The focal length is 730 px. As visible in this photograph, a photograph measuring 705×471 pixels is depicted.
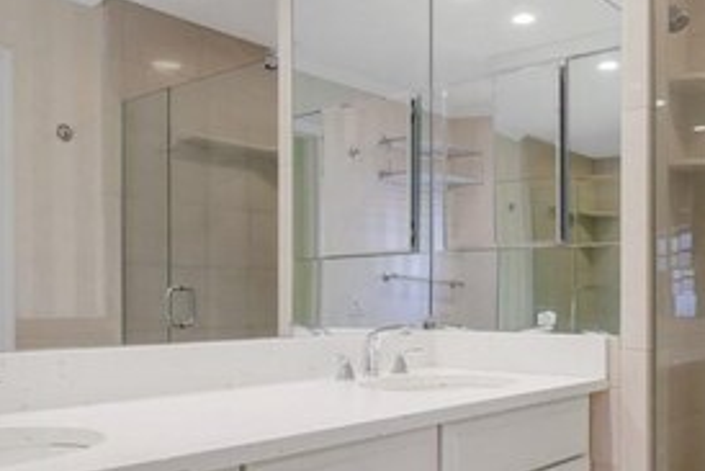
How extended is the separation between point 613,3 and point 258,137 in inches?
36.8

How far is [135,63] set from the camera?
1.54 metres

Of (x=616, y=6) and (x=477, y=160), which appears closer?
(x=616, y=6)

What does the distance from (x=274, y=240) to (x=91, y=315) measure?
480 mm

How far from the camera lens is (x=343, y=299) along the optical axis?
199 centimetres

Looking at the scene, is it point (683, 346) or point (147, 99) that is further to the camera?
point (683, 346)

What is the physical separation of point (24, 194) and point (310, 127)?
76 centimetres

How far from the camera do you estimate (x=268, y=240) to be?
5.80 ft

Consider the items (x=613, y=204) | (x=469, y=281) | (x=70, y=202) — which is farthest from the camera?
(x=469, y=281)

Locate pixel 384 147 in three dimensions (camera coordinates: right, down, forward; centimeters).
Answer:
(11, -24, 217)

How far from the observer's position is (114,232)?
147 cm

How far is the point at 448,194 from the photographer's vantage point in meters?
2.20

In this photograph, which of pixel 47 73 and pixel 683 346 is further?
pixel 683 346

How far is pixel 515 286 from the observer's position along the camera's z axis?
78.9 inches

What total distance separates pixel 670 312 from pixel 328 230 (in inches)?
36.2

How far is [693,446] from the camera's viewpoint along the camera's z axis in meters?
1.99

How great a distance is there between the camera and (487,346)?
1.98 m

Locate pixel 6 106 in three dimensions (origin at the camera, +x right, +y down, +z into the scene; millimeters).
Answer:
(-584, -210, 1387)

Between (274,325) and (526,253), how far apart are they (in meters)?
0.73

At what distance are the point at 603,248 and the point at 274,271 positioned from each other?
0.82 meters

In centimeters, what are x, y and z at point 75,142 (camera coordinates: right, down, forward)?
(-50, -16, 145)

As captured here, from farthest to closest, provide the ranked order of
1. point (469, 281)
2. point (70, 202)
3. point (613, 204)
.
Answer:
point (469, 281) > point (613, 204) > point (70, 202)

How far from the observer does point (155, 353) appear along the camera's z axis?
1.51 meters
